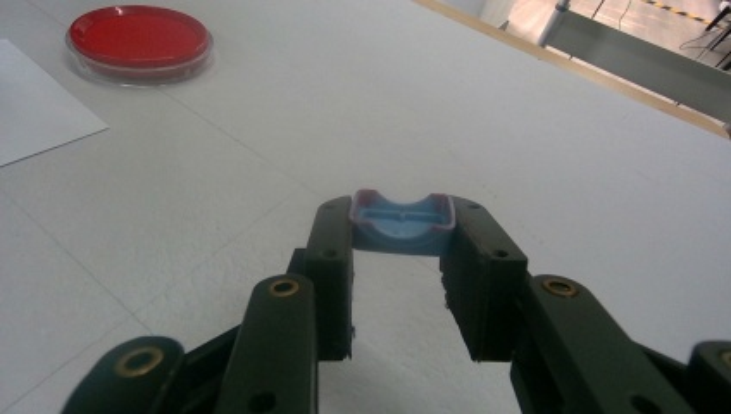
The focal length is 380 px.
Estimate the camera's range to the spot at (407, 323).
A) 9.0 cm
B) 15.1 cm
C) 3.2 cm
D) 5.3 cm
B
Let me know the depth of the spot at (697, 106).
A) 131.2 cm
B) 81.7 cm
A
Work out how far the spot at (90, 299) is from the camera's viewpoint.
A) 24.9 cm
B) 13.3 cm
B
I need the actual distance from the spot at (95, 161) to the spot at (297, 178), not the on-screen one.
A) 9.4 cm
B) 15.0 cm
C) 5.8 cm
A
